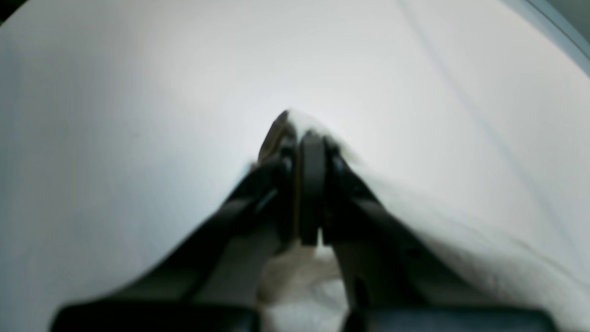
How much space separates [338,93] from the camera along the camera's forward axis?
0.233 metres

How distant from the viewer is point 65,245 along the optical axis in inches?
5.76

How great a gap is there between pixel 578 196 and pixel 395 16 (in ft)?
0.901

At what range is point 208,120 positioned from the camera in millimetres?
195

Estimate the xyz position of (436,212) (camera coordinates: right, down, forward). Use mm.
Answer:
(114, 38, 203)

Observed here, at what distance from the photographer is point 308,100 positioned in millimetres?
222

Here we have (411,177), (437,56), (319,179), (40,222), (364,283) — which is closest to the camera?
(364,283)

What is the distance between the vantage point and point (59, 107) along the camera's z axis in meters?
0.175

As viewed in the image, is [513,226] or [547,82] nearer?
[513,226]

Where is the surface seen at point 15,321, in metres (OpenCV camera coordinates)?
(-0.140, 0.078, 0.129)

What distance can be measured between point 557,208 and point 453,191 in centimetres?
12.2

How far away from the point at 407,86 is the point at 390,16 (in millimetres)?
102

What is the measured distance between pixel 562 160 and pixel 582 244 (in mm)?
92

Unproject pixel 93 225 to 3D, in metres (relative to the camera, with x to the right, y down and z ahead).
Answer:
(-0.118, 0.035, 0.153)

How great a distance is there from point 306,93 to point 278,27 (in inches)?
3.10

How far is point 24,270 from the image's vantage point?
138mm

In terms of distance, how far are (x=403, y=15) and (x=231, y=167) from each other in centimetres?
27.5

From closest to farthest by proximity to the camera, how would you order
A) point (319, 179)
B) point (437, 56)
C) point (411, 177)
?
point (319, 179)
point (411, 177)
point (437, 56)

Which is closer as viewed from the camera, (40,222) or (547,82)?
(40,222)

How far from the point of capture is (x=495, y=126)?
26.4cm

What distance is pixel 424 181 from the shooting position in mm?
216

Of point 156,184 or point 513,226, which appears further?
point 513,226

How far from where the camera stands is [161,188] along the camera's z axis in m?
0.169
